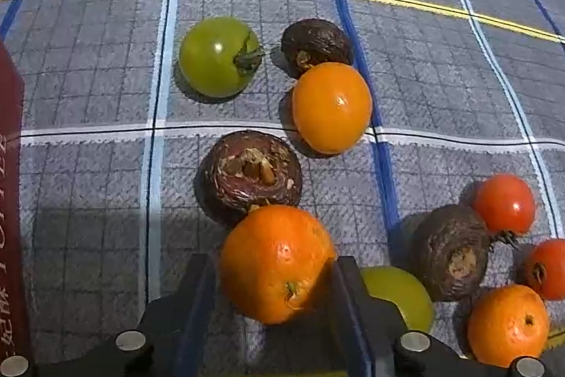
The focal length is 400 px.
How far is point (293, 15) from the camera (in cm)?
21.6
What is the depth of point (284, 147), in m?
0.152
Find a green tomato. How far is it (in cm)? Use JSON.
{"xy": [221, 53], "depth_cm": 16.0}
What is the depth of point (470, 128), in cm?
19.8
